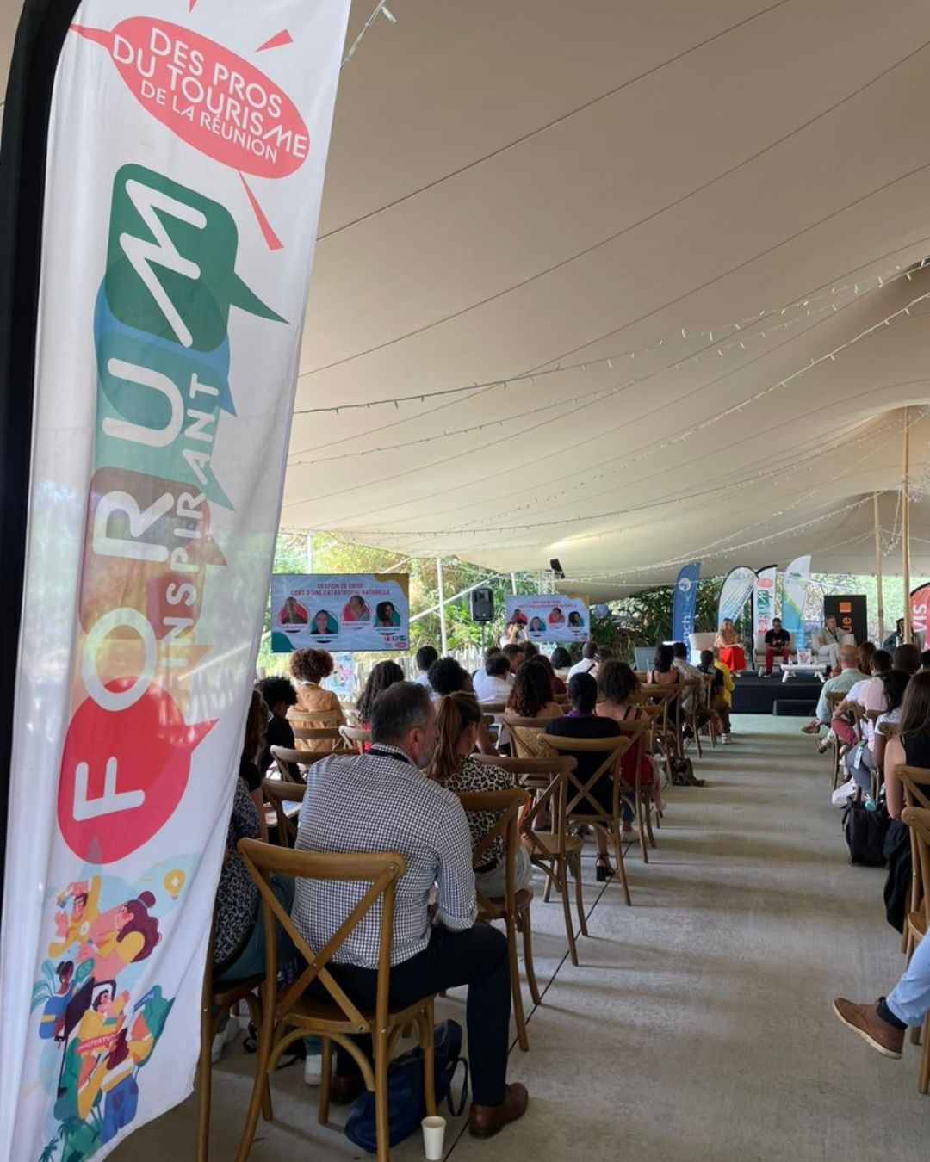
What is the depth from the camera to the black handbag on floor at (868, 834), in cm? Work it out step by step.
Edges: (862, 802), (862, 867)
Real size across the line of sight ≈ 32.4 cm
Size in the image = 867 − 802 = 65 px
Focal length ≈ 980 px
Depth = focal length × real size ÷ size in the image = 980 × 32.4 ÷ 65 = 488.5 cm
